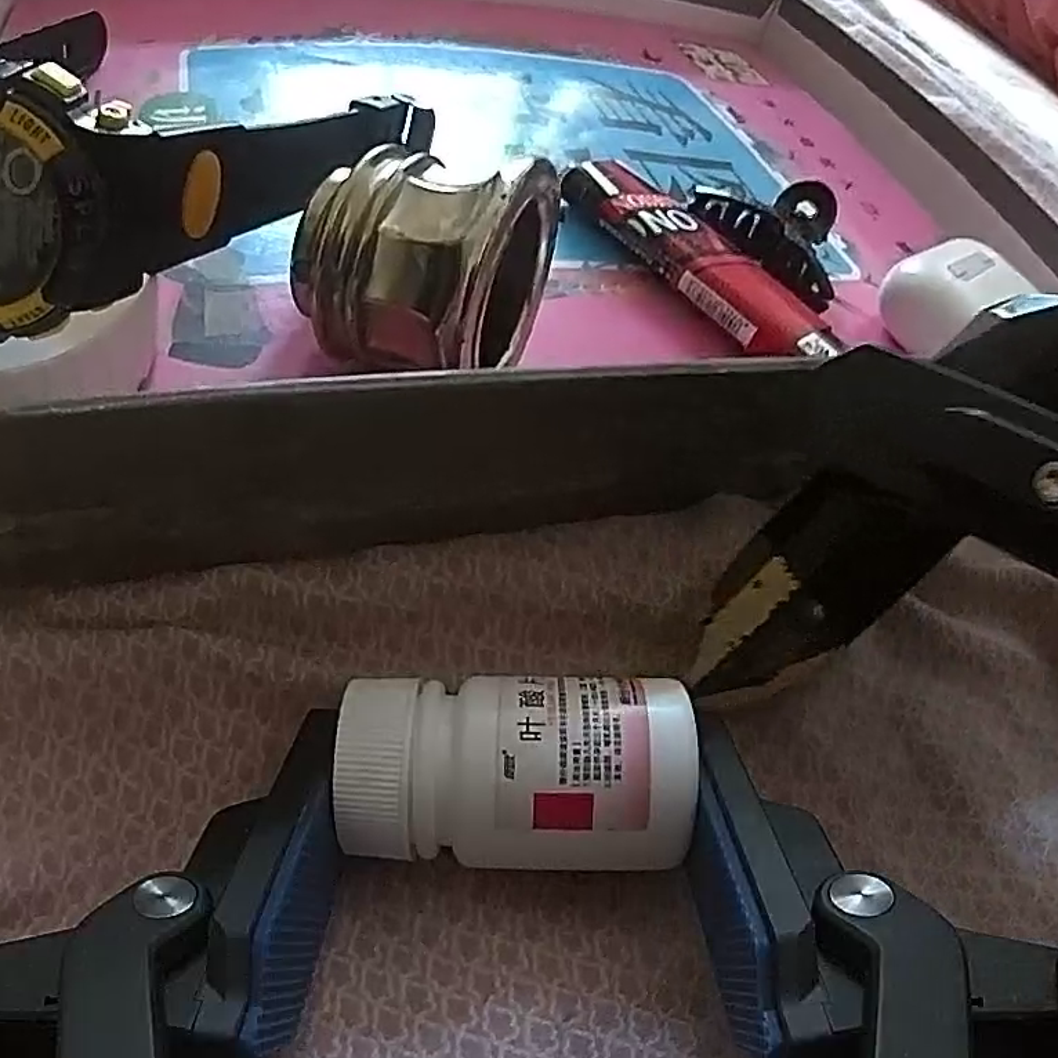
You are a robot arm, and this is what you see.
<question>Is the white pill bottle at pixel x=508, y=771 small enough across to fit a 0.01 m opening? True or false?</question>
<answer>false</answer>
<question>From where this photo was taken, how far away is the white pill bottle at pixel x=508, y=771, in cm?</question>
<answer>10.1 cm</answer>
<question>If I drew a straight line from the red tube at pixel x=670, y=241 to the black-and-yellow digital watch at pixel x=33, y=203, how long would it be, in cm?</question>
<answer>12.6 cm</answer>
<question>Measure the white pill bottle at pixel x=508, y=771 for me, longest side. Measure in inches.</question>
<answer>1.8 in</answer>
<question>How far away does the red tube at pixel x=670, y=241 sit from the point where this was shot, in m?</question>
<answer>0.175 m</answer>
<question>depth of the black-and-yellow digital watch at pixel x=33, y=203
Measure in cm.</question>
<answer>9.9 cm</answer>
